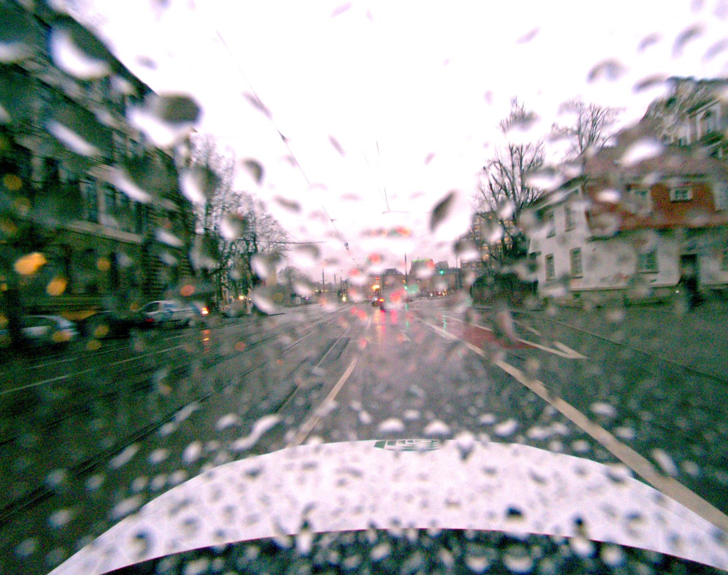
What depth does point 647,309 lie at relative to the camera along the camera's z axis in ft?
58.5

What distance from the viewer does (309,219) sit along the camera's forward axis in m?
31.8

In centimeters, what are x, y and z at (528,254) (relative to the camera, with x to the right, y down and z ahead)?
(1471, -290, 3320)

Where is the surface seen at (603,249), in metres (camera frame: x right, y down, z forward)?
(14.47, -2.29, 22.17)

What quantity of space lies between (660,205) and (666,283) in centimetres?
472

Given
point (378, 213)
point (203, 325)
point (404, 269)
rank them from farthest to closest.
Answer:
point (404, 269) > point (378, 213) > point (203, 325)

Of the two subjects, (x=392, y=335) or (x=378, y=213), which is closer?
(x=378, y=213)

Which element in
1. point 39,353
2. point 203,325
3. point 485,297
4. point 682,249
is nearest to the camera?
point 39,353

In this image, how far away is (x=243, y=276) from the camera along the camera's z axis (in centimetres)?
4288

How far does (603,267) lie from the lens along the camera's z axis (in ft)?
72.6

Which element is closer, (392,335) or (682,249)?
(682,249)

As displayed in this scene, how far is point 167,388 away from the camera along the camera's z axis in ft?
23.6

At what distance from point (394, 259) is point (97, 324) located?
4303 cm

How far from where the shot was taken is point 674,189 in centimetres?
2232

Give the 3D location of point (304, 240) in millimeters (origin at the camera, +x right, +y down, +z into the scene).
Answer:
(-4588, -3684, 31901)

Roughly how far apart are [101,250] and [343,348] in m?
24.6

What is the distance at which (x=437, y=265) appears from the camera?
40.9 meters

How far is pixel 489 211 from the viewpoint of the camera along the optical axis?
42918 mm

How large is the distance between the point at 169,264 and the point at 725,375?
1510 inches

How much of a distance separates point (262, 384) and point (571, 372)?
5.62 metres

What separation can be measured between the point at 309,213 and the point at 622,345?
25356 mm

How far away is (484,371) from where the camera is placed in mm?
7303

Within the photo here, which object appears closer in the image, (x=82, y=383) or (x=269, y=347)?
(x=82, y=383)
